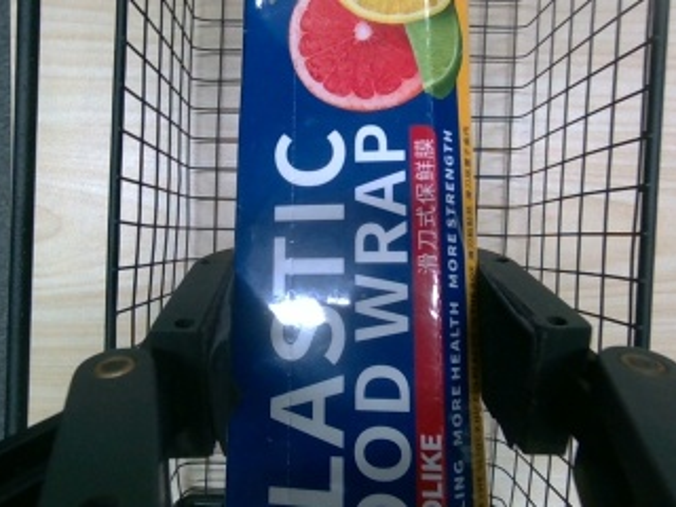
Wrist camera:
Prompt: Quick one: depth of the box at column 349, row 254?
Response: Its depth is about 8.7cm.

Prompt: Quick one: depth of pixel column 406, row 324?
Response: Its depth is about 8.5cm.

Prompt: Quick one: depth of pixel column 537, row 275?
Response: Its depth is about 21.2cm.

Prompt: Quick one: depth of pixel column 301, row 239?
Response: Its depth is about 8.8cm.

